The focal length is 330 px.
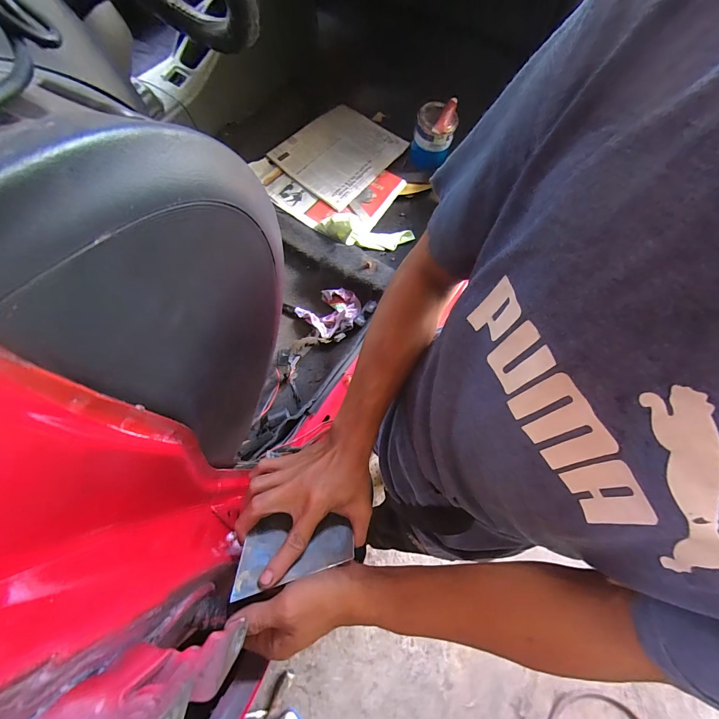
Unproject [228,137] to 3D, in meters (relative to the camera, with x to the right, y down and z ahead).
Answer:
(-0.346, -0.586, 0.883)

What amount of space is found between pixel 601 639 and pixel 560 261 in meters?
0.27

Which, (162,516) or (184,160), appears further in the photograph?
(162,516)

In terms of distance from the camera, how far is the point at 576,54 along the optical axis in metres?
0.17

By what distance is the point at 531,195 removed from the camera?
0.677 ft

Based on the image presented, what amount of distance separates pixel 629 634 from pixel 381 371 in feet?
0.89

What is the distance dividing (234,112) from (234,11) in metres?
0.56

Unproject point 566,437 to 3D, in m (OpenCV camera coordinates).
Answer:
(0.131, 0.049, 0.211)

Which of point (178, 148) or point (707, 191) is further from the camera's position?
point (178, 148)

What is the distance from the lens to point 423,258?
1.140 feet

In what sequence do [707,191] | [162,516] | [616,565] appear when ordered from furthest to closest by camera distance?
1. [162,516]
2. [616,565]
3. [707,191]

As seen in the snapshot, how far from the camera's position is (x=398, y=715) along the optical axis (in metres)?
1.01

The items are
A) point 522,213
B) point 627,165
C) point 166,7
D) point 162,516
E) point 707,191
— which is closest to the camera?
point 707,191

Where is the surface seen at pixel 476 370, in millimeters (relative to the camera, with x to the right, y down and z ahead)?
(94, 9, 268)

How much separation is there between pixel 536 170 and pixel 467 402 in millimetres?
171

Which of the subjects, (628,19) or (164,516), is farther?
(164,516)

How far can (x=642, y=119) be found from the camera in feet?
0.49

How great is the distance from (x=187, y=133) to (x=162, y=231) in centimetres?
5.0

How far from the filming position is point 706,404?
140 mm

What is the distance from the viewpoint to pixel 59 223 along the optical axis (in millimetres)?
123

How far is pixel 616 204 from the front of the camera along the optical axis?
0.16 m

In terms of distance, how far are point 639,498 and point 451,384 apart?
14.4cm

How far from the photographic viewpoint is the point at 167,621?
239 millimetres
